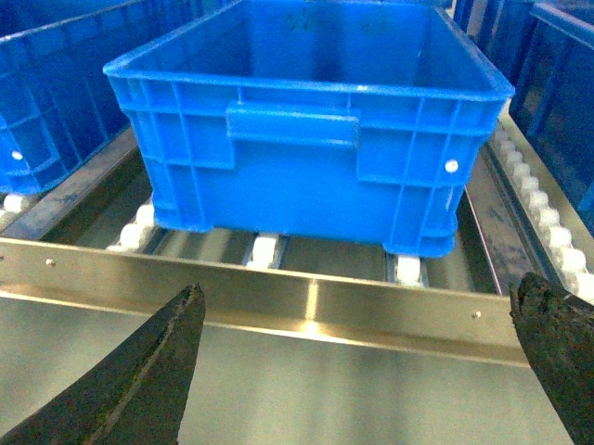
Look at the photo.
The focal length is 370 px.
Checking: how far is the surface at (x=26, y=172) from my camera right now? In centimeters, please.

Roughly 41.1 cm.

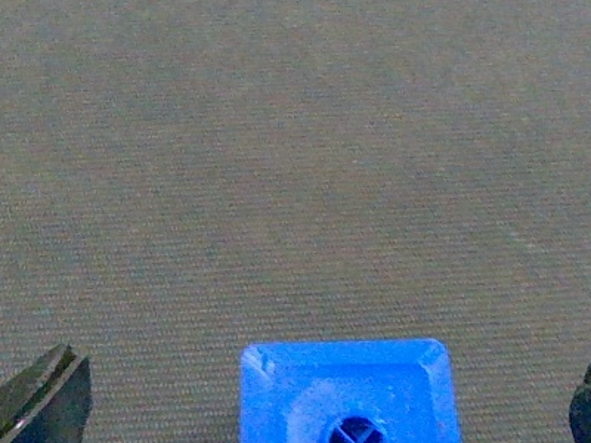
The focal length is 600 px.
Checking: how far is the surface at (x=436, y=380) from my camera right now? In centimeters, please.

Roughly 12.0 cm.

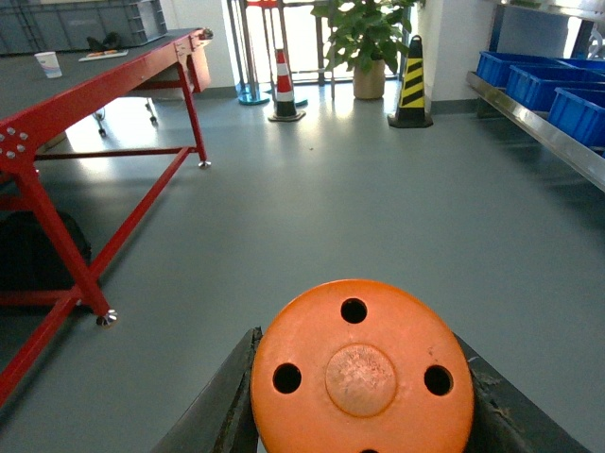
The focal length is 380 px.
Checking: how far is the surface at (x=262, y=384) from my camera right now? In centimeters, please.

Roughly 7.1 cm.

